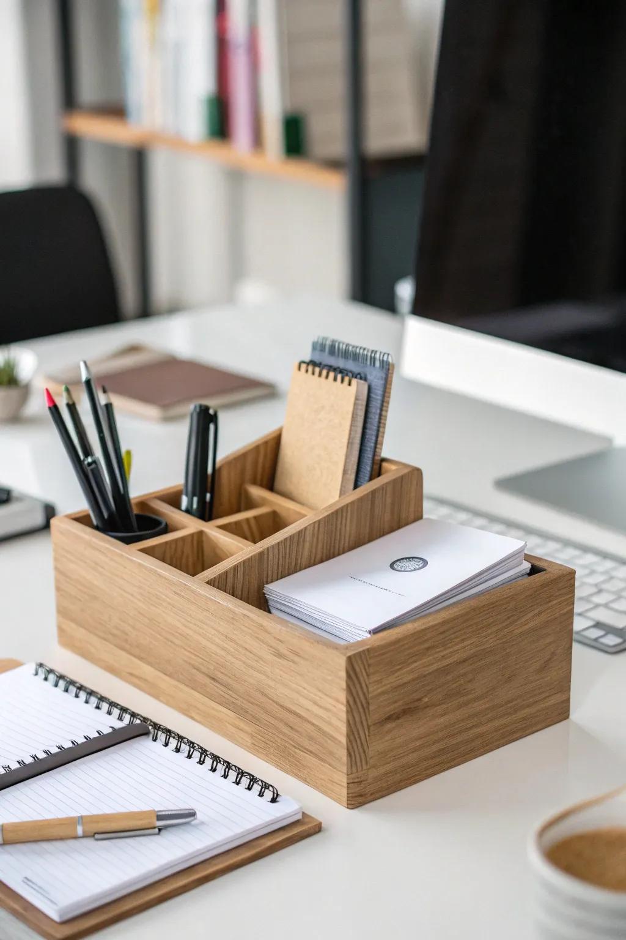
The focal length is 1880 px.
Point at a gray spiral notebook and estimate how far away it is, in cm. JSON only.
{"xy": [376, 395], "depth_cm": 98.4}
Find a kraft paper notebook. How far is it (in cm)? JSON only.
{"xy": [321, 435], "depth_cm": 101.2}
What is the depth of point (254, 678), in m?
0.908
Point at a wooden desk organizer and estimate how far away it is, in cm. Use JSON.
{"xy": [292, 667], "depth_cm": 88.5}
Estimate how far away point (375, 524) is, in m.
0.989
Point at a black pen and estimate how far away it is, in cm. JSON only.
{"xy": [105, 447], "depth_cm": 101.2}
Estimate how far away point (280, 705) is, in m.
0.899
